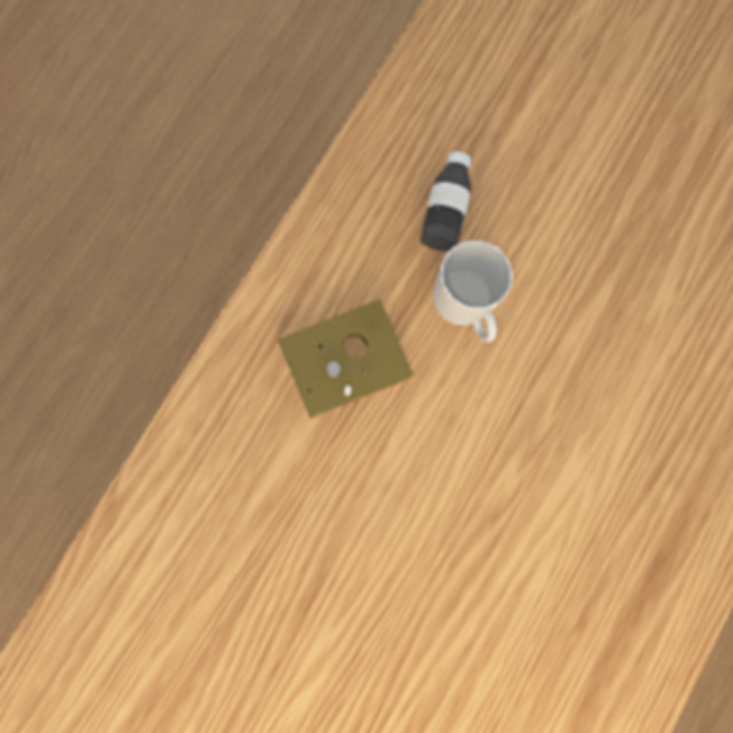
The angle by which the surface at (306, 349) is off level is 0°.
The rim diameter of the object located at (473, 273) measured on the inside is 81 millimetres.
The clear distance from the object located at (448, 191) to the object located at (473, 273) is 19 millimetres.
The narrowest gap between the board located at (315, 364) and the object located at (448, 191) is 94 millimetres.
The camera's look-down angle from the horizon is 77°.
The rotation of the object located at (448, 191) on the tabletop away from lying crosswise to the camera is 76°.
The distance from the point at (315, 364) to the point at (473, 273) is 239 millimetres.
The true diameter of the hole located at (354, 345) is 33 millimetres.
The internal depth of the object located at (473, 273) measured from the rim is 90 millimetres.
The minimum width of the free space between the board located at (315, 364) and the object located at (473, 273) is 63 millimetres.
